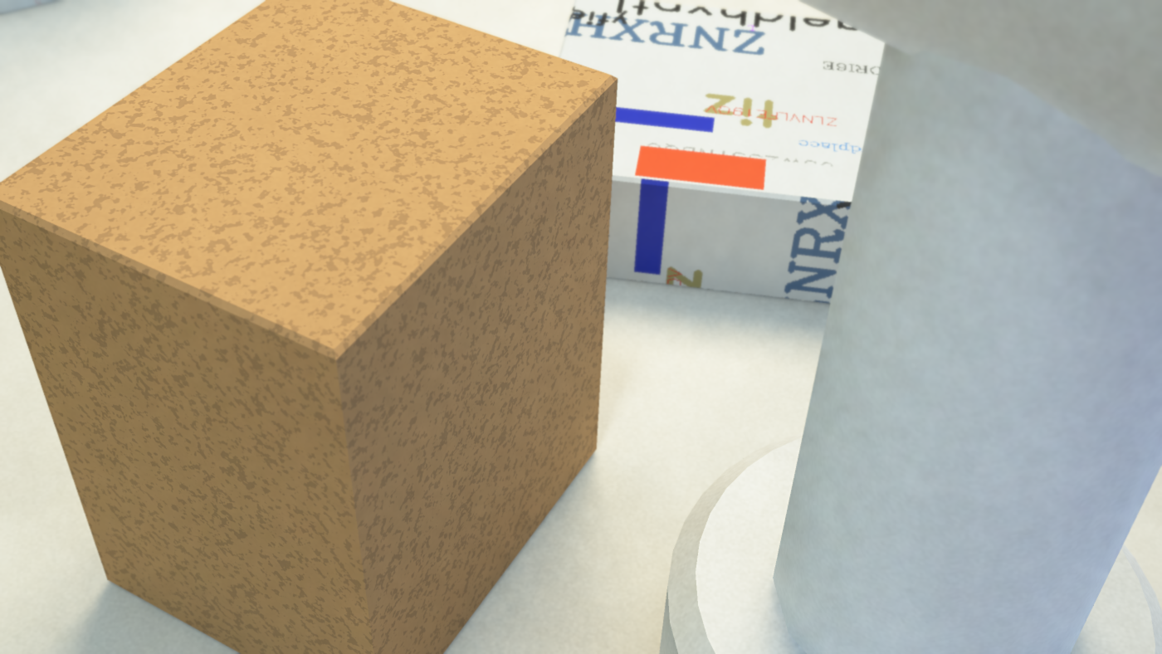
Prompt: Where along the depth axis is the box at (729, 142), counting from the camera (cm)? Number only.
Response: 30.5

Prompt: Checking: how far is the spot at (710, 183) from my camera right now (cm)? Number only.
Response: 29.4

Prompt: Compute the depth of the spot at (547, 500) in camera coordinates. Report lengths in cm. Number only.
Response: 26.0

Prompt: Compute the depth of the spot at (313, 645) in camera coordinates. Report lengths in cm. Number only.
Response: 22.2

